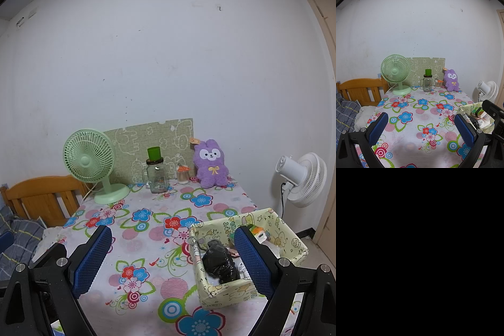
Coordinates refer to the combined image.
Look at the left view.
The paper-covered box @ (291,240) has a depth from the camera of 23.8 centimetres.
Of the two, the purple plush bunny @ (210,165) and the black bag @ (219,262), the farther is the purple plush bunny.
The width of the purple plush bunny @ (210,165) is 13.0 centimetres.
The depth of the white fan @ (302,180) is 60.9 centimetres.
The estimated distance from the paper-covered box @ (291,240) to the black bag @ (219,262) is 14.7 centimetres.
